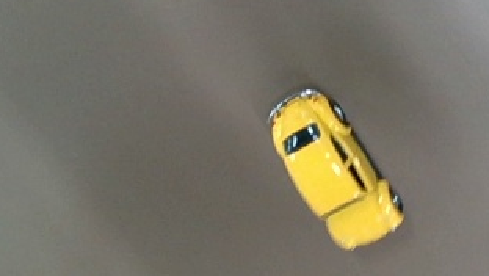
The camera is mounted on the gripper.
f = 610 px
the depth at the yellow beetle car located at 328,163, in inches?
Approximately 14.3 inches.
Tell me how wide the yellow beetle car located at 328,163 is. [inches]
Approximately 1.9 inches.
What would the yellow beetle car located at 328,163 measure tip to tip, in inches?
Approximately 4.2 inches.
